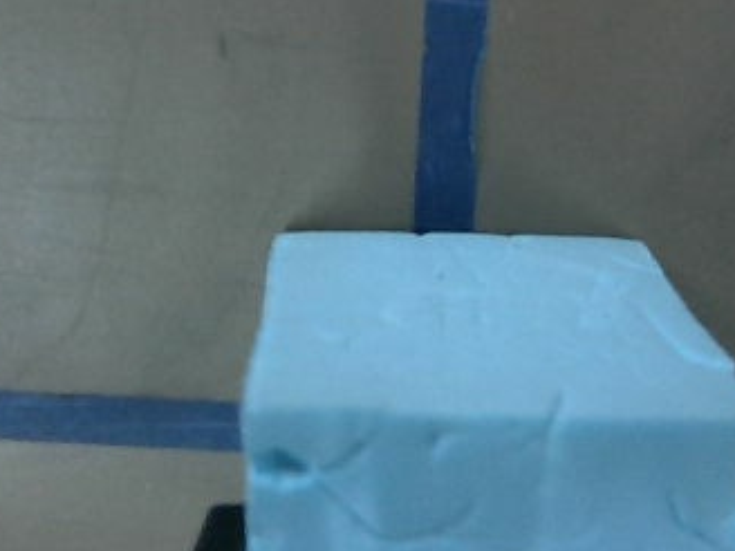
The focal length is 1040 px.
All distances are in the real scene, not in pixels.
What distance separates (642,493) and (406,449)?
1.07 inches

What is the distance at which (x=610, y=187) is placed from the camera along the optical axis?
6.64 inches

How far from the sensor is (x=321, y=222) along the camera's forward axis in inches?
6.81

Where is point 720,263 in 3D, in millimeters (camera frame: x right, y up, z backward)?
(59, 2, -173)

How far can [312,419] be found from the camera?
11.8cm

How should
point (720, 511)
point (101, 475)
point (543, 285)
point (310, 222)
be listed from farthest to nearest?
point (101, 475)
point (310, 222)
point (543, 285)
point (720, 511)

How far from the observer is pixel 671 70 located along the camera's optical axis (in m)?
0.16

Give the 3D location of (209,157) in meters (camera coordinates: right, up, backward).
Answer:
(-0.026, 0.019, -0.169)

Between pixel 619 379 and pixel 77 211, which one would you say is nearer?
pixel 619 379

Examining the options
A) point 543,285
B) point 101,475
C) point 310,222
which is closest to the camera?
point 543,285

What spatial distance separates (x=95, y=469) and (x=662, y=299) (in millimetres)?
106

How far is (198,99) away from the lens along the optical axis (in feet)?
0.54

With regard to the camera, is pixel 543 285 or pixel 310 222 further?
pixel 310 222

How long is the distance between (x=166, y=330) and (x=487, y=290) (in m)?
0.06

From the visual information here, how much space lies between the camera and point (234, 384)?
185mm

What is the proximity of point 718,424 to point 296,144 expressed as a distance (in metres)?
0.08

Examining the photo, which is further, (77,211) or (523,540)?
(77,211)

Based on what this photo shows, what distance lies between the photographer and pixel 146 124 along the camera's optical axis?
0.17 meters

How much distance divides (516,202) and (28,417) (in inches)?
3.69

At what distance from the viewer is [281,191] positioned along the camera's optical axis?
0.561ft

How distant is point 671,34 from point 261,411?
8.9cm

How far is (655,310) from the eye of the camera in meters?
0.14

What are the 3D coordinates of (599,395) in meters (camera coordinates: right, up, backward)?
(0.027, -0.014, -0.121)
